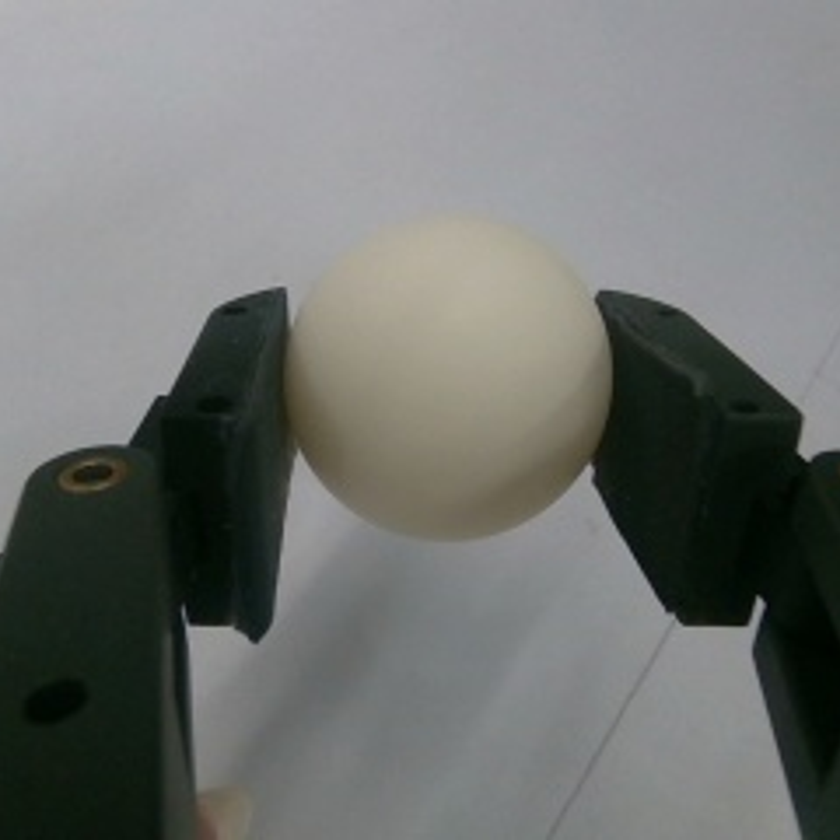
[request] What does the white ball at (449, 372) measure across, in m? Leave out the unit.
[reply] 0.041
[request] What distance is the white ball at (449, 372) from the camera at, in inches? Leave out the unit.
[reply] 3.4
